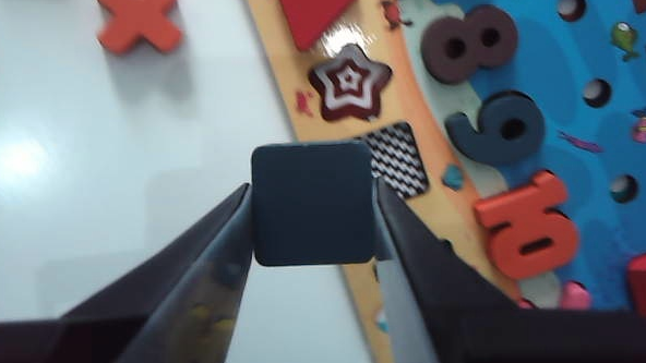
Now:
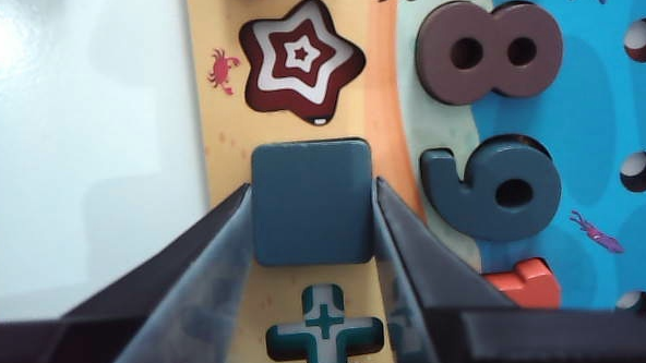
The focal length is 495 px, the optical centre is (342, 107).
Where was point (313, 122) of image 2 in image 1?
[367, 120]
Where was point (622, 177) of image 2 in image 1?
[586, 99]
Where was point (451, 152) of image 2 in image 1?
[464, 114]
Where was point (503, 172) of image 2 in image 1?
[502, 118]
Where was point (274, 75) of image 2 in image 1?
[335, 97]
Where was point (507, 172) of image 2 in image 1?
[505, 117]
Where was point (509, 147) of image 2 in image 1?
[501, 101]
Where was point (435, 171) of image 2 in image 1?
[457, 129]
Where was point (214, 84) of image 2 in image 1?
[300, 112]
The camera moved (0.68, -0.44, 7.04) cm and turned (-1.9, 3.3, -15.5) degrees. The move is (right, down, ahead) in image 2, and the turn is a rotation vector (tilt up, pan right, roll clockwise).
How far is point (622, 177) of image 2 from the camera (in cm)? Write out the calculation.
In image 1: (586, 99)
Lens distortion: small
Without the rotation = (586, 99) rotated by (1.9, -3.3, 15.5) degrees = (547, 143)
Shift in x = 547 − 622 = -75 px
Pixels from centre = 547 − 342 = 205 px
Depth = (focal length × move right − pixels from centre × move ahead) / shift = (495 × 0.68 − 205 × 7.04) / (-75) = (336.6 − 1443.2) / (-75) = -1106.6 / (-75) = 14.8 cm
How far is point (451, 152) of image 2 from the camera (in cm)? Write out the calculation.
In image 1: (464, 114)
Lens distortion: small
Without the rotation = (464, 114) rotated by (1.9, -3.3, 15.5) degrees = (430, 126)
Shift in y = 126 − 152 = -26 px
Pixels from centre = 126 − 107 = 19 px
Depth = (focal length × move down − pixels from centre × move ahead) / shift = (495 × (-0.44) − 19 × 7.04) / (-26) = (-217.8 − 133.76) / (-26) = -351.56 / (-26) = 13.5 cm
